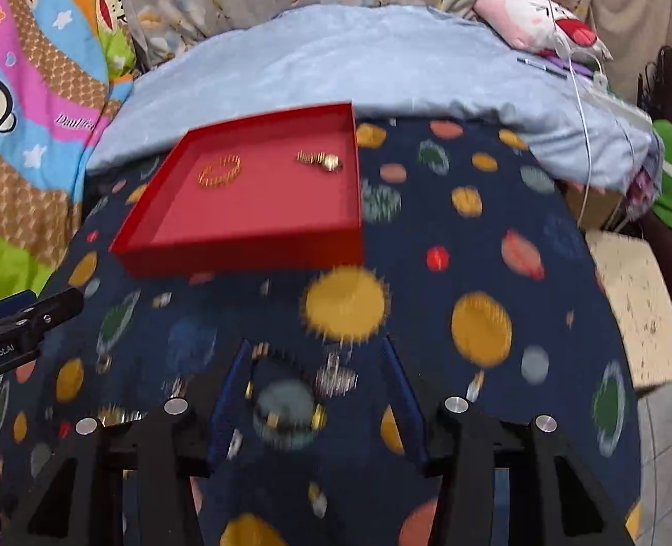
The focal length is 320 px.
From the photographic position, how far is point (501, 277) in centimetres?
24.5

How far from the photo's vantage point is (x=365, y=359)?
219mm

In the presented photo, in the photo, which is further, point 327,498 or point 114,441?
point 327,498

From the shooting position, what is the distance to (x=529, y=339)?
209 mm

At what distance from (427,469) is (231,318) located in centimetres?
21.8

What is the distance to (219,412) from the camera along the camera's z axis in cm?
7.5

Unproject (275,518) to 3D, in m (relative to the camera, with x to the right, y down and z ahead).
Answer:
(-0.035, 0.157, 0.156)

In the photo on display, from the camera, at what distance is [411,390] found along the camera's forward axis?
86 millimetres

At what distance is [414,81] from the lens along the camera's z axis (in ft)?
1.467

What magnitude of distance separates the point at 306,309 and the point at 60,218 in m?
0.482

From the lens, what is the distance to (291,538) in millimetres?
146

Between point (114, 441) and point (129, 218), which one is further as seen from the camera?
point (129, 218)

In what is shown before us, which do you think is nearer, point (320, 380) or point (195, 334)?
point (320, 380)

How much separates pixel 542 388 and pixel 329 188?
0.281 m

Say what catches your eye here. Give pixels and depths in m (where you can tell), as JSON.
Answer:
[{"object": "gold watch", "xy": [321, 161], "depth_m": 0.357}, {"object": "white cable", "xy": [582, 115]}, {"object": "gold bracelet", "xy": [220, 171]}, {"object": "pink plush", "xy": [539, 20]}, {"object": "red tray", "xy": [252, 220], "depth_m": 0.321}, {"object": "black beaded bracelet", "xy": [285, 399]}]

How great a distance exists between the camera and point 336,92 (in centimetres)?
43.4

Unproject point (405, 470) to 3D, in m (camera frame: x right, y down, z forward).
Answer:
(0.046, 0.124, 0.169)

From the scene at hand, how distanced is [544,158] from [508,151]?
0.356 feet
